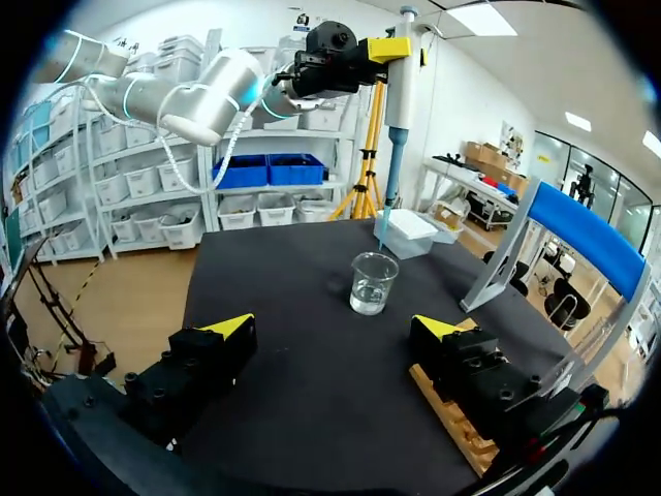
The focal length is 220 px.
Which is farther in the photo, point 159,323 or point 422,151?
point 422,151

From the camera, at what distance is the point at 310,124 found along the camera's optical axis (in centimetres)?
141.8

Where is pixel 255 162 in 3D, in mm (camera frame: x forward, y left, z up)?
(1822, 730, 720)

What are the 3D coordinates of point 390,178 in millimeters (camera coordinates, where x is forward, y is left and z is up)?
(225, -61, 68)

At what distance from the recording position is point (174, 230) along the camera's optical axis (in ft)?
4.304

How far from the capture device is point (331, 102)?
1.322m

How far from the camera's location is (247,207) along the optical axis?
6.026 ft

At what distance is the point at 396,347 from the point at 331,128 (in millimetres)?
1563

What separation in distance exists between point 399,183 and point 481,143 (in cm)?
189.4

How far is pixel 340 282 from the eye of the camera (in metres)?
0.395

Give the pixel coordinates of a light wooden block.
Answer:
(454,428)

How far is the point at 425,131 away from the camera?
7.784 ft

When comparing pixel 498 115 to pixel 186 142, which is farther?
pixel 498 115

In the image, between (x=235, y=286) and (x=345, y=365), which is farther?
(x=235, y=286)

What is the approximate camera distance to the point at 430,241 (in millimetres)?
490

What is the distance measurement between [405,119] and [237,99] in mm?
272

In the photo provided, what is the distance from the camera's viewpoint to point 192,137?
259 millimetres

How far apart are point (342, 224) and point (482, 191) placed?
5.500ft
